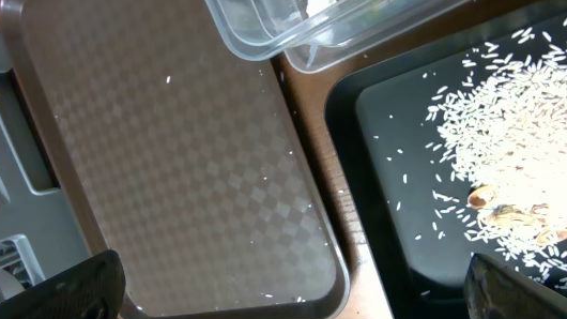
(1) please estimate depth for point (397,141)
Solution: 23.7cm
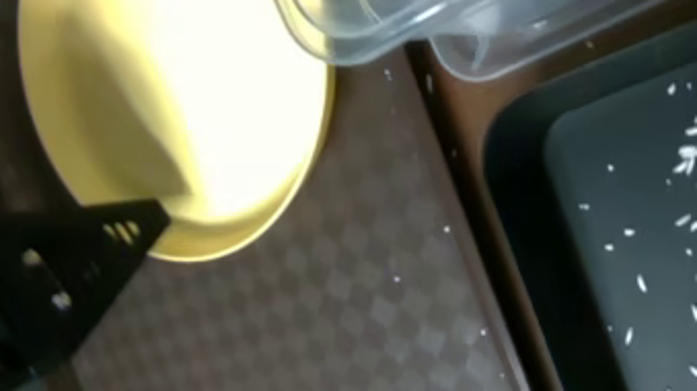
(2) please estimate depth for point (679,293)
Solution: 22.5cm
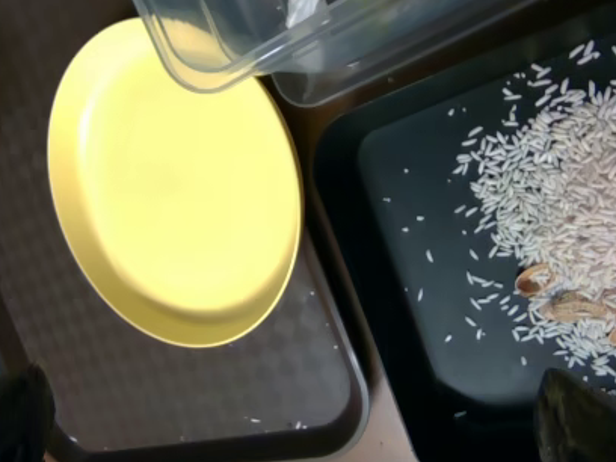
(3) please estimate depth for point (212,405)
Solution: 32.8cm
